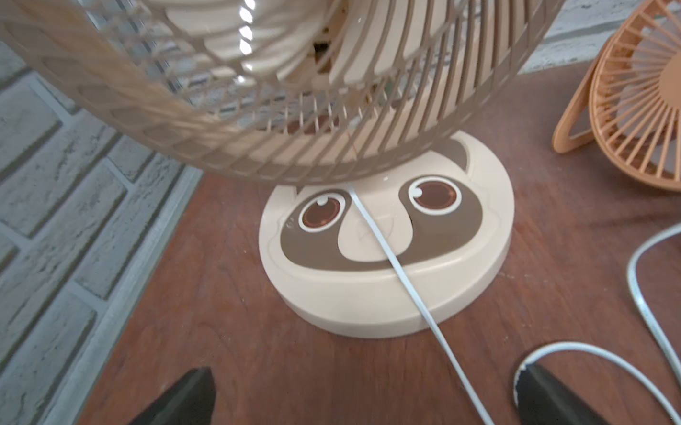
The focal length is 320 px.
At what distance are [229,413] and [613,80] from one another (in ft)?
1.129

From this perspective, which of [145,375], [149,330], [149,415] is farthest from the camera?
[149,330]

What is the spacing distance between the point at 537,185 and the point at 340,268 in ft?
0.593

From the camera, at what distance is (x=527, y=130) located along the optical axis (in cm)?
30.7

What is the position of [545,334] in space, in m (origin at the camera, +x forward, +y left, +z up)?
(0.191, -0.127, -0.070)

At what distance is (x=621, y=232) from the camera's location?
215 millimetres

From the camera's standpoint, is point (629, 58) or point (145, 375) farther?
point (145, 375)

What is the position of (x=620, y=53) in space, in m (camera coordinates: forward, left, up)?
(0.209, -0.203, 0.108)

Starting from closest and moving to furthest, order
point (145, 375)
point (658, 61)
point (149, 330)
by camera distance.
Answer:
point (658, 61) → point (145, 375) → point (149, 330)

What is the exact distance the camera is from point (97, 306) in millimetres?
364

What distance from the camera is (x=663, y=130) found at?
186 mm

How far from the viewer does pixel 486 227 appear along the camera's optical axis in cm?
22.3

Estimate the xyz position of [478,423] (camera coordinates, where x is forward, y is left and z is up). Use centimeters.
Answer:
(17.4, -7.6, -10.7)

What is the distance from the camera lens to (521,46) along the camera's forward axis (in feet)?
0.497

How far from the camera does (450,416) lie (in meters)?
0.181

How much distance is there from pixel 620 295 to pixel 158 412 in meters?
0.246

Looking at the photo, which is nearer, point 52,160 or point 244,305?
point 244,305

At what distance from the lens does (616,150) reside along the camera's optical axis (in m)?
0.215

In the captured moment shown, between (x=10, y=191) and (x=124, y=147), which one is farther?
(x=124, y=147)

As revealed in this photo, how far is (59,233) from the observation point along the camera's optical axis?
33.2 cm

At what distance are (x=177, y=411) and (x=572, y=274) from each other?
0.764 ft

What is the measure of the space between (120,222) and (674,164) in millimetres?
503

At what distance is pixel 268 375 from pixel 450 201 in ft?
0.569
